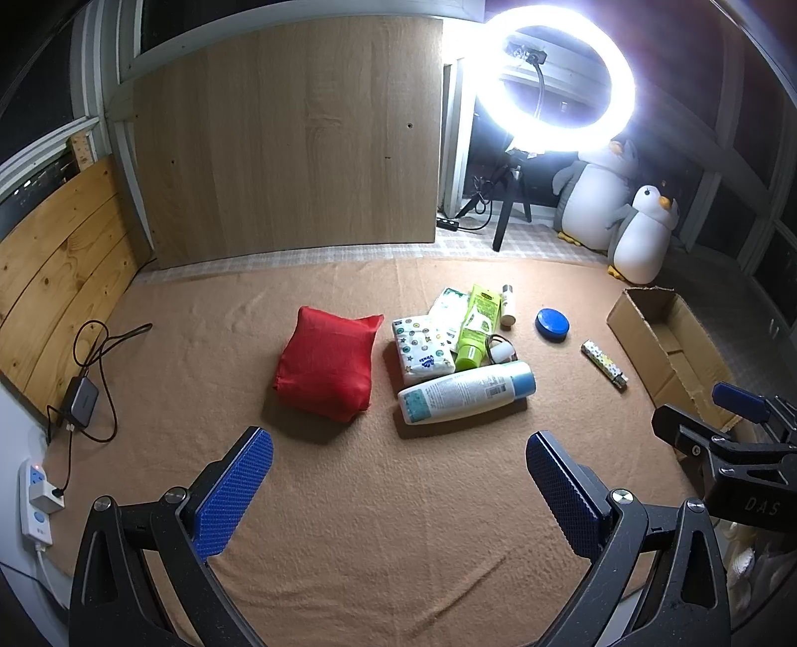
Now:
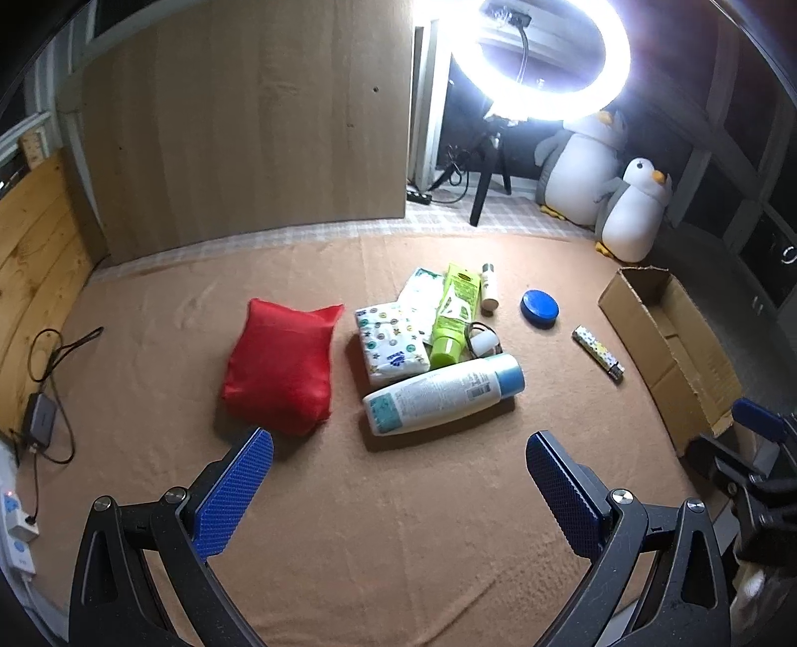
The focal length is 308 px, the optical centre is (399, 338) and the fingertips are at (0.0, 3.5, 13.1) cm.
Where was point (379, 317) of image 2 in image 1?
[413, 327]
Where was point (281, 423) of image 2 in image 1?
[327, 410]
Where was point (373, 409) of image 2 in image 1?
[406, 402]
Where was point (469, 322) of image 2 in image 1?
[489, 334]
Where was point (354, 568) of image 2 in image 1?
[382, 538]
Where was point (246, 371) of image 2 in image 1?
[298, 366]
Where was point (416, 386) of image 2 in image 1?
[443, 384]
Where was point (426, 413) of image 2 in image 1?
[451, 407]
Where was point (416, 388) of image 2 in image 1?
[443, 386]
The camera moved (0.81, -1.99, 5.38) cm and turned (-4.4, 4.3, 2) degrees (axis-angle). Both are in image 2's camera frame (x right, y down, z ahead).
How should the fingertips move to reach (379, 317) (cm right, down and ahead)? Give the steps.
Match in image 1: (413, 327)
Lens distortion: small
Corrected for the turn = (413, 327) rotated by (4.4, -4.3, -2) degrees = (389, 303)
Shift in y = 303 - 317 = -14 px
Pixels from centre = 303 - 338 = -35 px
Depth = (focal length · move down - pixels from centre · move ahead) / shift = (308 · (-1.99) - (-35) · 5.38) / (-14) = (-612.92 - (-188.3)) / (-14) = -424.62 / (-14) = 30.3 cm
Right of the camera = (x - centre x) · depth / focal length = (379 - 399) · 30.3 / 308 = -2.0 cm
Down from the camera = (y - centre y) · depth / focal length = (317 - 338) · 30.3 / 308 = -2.1 cm
Offset = (right, down, depth) - fingertips = (-2.0, -2.1, 30.3) - (0.0, 3.5, 13.1) = (-2.0, -5.6, 17.2) cm
Between the fingers? no
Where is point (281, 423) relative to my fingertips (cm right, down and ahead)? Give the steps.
Match in image 1: (327, 410)
Lens distortion: too large to triangulate
Depth ≈ 23.7 cm
Right of the camera ≈ -9.9 cm
Down from the camera ≈ 7.1 cm
Offset = (right, down, depth) - fingertips = (-9.9, 7.1, 23.7) - (0.0, 3.5, 13.1) = (-9.9, 3.6, 10.6) cm
Between the fingers? no
